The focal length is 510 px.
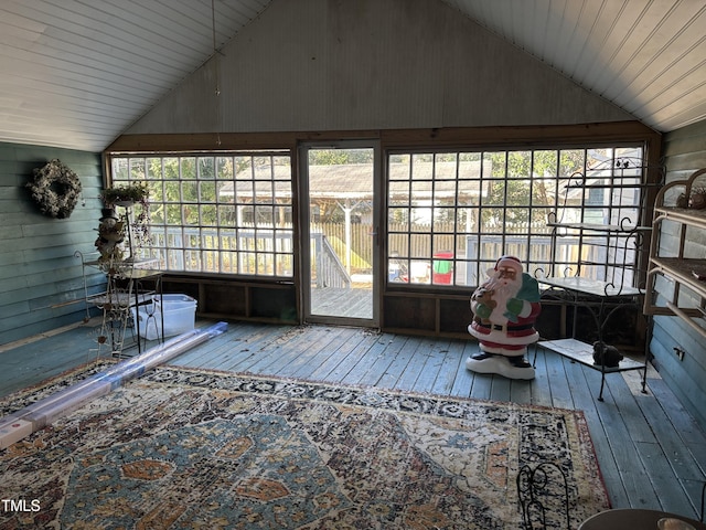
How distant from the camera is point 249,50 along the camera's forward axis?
16.2 feet

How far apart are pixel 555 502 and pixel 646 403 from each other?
4.75 feet

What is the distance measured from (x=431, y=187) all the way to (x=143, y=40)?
109 inches

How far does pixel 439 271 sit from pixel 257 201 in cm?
200

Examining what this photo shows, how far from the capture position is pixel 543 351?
4.37 metres

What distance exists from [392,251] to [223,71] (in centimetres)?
245

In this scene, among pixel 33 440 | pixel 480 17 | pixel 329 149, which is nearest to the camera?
pixel 33 440

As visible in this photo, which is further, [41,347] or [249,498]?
[41,347]

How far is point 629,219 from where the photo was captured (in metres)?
4.18

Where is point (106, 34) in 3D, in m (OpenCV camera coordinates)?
(-1.89, -1.77, 3.92)

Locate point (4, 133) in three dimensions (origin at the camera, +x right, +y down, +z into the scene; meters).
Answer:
(-3.00, -1.14, 4.41)

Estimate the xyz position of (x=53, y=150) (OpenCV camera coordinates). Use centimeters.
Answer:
(-293, -112, 500)

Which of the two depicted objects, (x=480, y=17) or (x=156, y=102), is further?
(x=156, y=102)

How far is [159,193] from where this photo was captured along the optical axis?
5.64 m

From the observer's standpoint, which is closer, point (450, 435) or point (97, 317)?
point (450, 435)

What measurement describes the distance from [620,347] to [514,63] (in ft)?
8.39

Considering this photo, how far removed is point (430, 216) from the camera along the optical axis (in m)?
4.80

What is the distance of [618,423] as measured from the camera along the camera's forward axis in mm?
3035

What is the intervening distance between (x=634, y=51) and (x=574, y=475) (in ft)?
6.86

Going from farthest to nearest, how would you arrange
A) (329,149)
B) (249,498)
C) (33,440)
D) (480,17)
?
(329,149)
(480,17)
(33,440)
(249,498)

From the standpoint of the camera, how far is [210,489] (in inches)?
93.7

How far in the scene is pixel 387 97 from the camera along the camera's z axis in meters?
4.64

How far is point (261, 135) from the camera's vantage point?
505 centimetres
